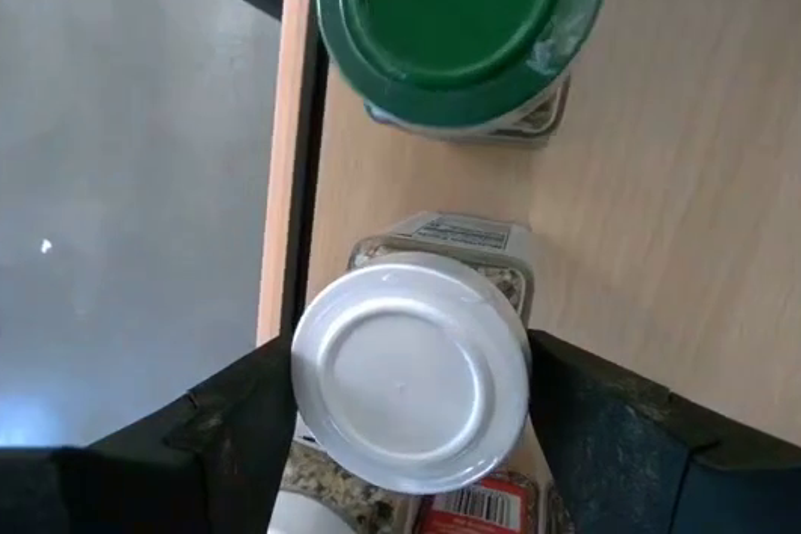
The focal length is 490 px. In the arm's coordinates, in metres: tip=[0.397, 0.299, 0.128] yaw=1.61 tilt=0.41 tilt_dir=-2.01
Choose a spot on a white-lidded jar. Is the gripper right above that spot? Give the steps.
White-lidded jar: at (412, 353)
Going straight down, the gripper lands at: (411, 351)
Offset right in the image ≈ 0.007 m
Offset up in the image ≈ 0.009 m
Image right, in the arm's axes = (cos(yaw), sin(yaw)) = (cos(1.61), sin(1.61)) = (-0.039, 0.999)
Image up, in the arm's axes = (-sin(yaw), cos(yaw)) = (-0.999, -0.039)
Move = offset right * image right + offset up * image up = 0.007 * (-0.039, 0.999) + 0.009 * (-0.999, -0.039) = (-0.009, 0.007) m
New position = tip + move = (0.397, 0.299) + (-0.009, 0.007) = (0.388, 0.306) m
Length of the move = sqrt((-0.009)^2 + 0.007^2) = 0.011 m
Lined up (within 0.02 m)? 0.011 < 0.02, so yes
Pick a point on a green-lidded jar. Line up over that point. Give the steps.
Green-lidded jar: at (451, 58)
Going straight down, the gripper lands at: (411, 351)
Offset right in the image ≈ 0.013 m
Offset up in the image ≈ 0.056 m
Image right, in the arm's axes = (cos(yaw), sin(yaw)) = (cos(1.61), sin(1.61)) = (-0.039, 0.999)
Image up, in the arm's axes = (-sin(yaw), cos(yaw)) = (-0.999, -0.039)
Move = offset right * image right + offset up * image up = 0.013 * (-0.039, 0.999) + 0.056 * (-0.999, -0.039) = (-0.056, 0.011) m
New position = tip + move = (0.397, 0.299) + (-0.056, 0.011) = (0.341, 0.310) m
Length of the move = sqrt((-0.056)^2 + 0.011^2) = 0.057 m
Lined up before the move (within 0.02 m)? 0.057 >= 0.02, so no
